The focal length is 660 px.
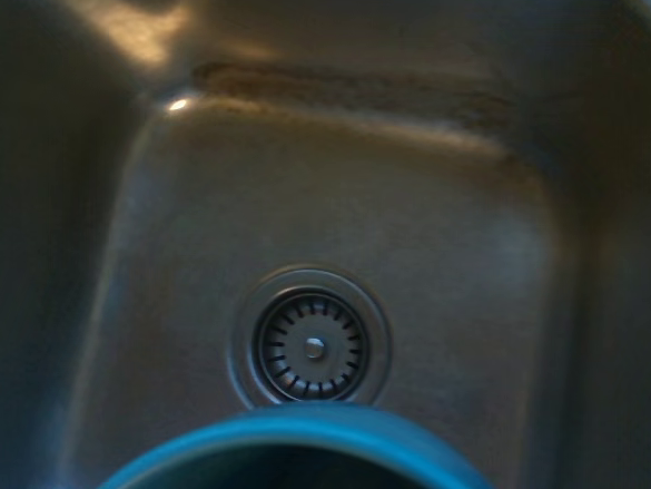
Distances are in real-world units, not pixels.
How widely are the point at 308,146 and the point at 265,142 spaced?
1.06 inches

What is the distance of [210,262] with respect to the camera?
15.76 inches

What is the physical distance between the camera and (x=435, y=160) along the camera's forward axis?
0.384 m

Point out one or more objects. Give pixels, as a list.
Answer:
- drain [313,346]

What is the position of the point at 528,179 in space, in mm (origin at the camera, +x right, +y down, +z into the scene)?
(113, -36, 372)

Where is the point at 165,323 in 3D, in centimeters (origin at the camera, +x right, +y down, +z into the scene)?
(-9.6, 4.7, 40.0)

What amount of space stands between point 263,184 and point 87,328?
13.6cm

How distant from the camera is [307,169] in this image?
39.7 centimetres

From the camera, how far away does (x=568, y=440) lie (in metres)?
0.335

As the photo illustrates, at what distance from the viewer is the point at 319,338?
384 mm

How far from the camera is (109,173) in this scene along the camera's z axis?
0.402 metres

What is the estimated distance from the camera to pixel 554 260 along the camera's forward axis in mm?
363

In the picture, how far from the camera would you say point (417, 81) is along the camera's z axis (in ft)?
1.185

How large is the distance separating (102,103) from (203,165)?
0.066 meters
